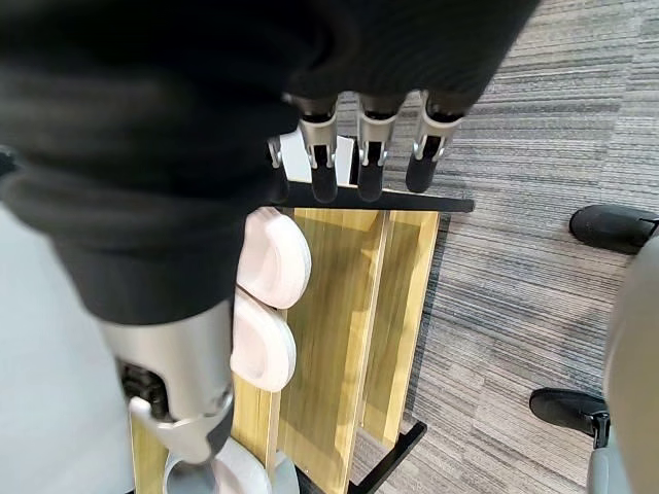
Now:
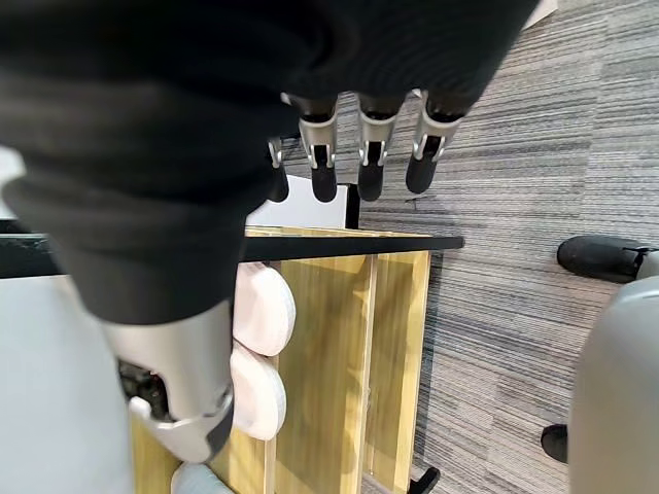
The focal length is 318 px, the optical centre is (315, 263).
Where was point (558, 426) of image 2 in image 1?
[547, 389]
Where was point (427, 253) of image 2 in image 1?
[437, 215]
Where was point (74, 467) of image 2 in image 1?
[73, 412]
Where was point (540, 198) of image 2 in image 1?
[559, 162]
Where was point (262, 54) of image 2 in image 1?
on the gripper
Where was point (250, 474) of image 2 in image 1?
[252, 423]
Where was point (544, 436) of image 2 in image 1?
[533, 398]
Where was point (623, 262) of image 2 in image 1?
[638, 234]
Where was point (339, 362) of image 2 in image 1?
[341, 320]
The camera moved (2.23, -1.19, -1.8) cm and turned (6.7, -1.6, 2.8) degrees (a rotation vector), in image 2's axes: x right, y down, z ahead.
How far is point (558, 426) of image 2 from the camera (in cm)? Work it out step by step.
In image 1: (547, 389)
Lens distortion: small
Corrected for the turn = (547, 389) rotated by (-6.7, 1.6, -2.8) degrees = (581, 425)
Shift in x = 581 - 558 = 23 px
Pixels from centre = 581 - 315 = 266 px
Depth = (focal length · move right - pixels from centre · move ahead) / shift = (318 · 2.23 - 266 · (-1.8)) / 23 = (709.14 - (-478.8)) / 23 = 1187.94 / 23 = 51.6 cm
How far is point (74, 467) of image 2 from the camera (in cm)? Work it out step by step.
In image 1: (73, 412)
Lens distortion: small
Corrected for the turn = (73, 412) rotated by (-6.7, 1.6, -2.8) degrees = (80, 469)
Shift in x = 80 - 74 = 6 px, too small to triangulate
Depth by eye ≈ 41.8 cm
